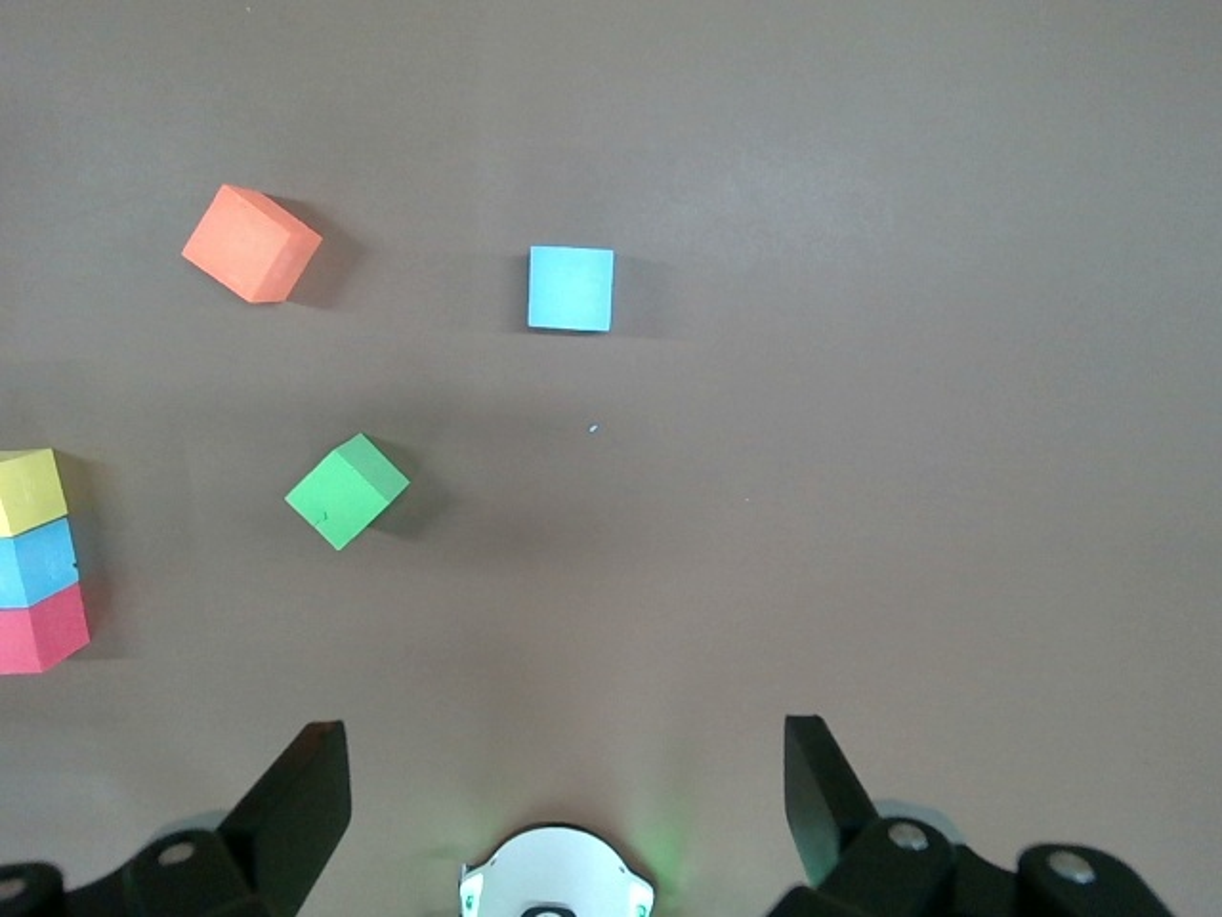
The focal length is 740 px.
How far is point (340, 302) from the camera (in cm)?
60.3
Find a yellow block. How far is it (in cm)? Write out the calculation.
Pixel: (31, 491)
Opposite edges: (33, 451), (33, 526)
Size in the image = 526 - 451 = 75 px
True size ~ 6.2 cm
Depth = focal length * true size / size in the image = 740 * 6.2 / 75 = 61.2 cm
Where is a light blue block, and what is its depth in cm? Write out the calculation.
Pixel: (569, 277)
Opposite edges: (528, 287), (611, 290)
Size in the image = sqrt((611 - 528)**2 + (290 - 287)**2) = 83 px
True size ~ 6.0 cm
Depth = focal length * true size / size in the image = 740 * 6.0 / 83 = 53.5 cm
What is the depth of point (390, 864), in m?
0.73
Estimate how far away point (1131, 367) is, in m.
0.61
